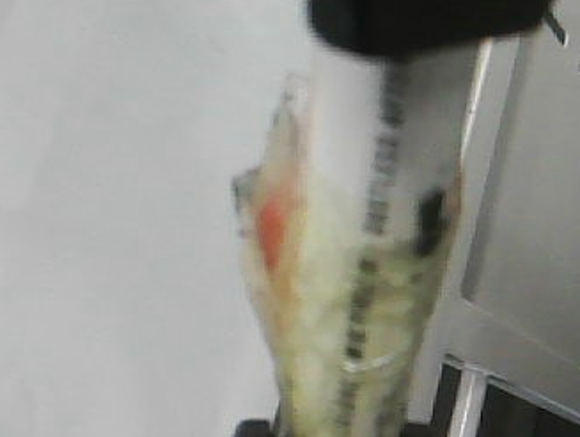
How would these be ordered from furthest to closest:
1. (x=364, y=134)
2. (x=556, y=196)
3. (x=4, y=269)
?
(x=556, y=196), (x=4, y=269), (x=364, y=134)

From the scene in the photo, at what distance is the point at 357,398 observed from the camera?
0.093 meters

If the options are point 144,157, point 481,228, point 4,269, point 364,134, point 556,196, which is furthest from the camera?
point 556,196

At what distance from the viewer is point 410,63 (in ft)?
0.226

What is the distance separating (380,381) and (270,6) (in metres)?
0.137

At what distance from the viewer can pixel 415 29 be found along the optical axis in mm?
60

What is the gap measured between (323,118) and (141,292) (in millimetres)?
122

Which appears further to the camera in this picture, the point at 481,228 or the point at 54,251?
the point at 481,228

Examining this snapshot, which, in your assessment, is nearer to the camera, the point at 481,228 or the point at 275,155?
the point at 275,155

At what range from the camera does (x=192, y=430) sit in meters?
0.205

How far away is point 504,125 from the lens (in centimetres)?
32.2

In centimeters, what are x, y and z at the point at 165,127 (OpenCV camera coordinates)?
(-2.7, -2.0, 19.0)

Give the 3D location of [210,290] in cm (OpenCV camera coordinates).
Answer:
(-1.9, 1.7, 20.5)

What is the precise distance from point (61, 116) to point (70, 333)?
4.3 cm

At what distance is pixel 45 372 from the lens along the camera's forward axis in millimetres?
174

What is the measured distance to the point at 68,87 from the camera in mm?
172

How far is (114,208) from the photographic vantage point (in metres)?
0.182

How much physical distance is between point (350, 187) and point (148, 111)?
11.7cm

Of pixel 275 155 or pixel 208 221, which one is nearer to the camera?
pixel 275 155

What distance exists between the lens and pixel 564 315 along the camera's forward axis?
15.06 inches

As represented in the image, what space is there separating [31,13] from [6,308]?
0.178ft

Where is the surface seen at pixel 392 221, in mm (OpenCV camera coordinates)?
(9, 0, 78)
